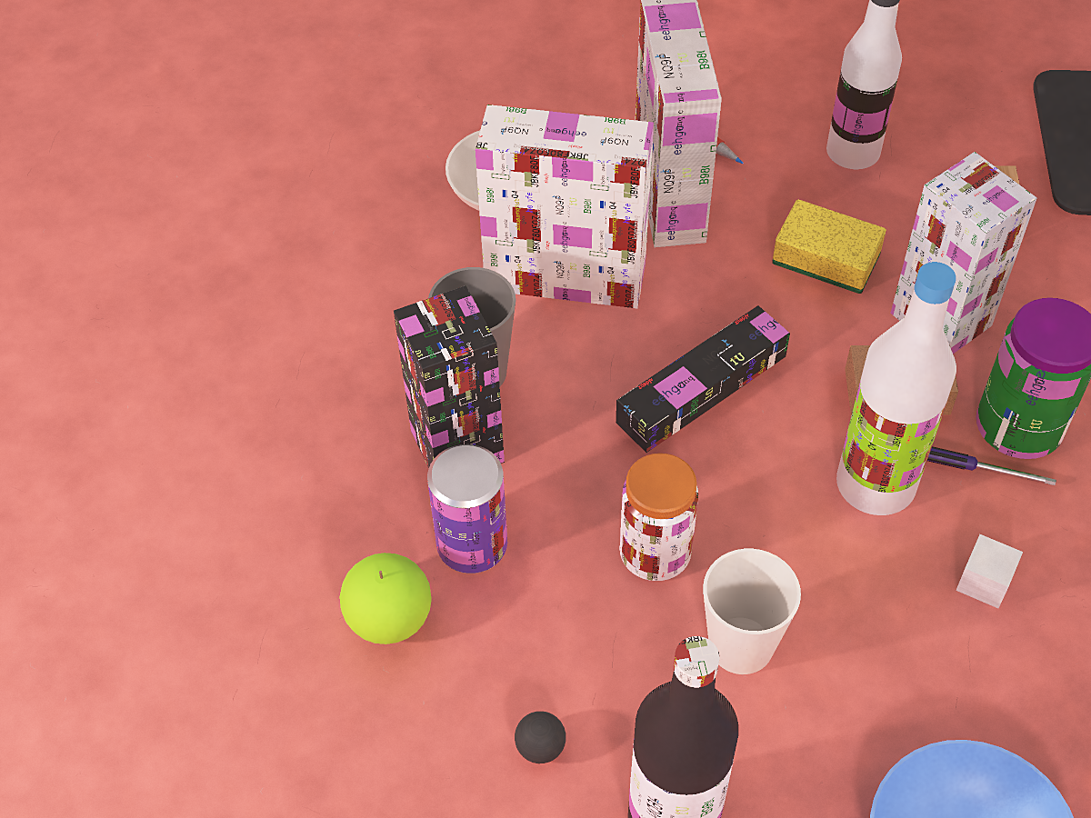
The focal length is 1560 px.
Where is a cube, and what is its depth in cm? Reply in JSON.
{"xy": [989, 571], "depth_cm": 138.4}
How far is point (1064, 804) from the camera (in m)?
1.250
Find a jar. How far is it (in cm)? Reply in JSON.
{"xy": [1036, 379], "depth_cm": 139.8}
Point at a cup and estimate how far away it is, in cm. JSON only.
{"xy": [749, 605], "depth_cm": 138.6}
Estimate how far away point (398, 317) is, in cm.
136.9
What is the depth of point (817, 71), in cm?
181.6
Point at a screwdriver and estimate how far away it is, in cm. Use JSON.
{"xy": [974, 463], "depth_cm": 148.3}
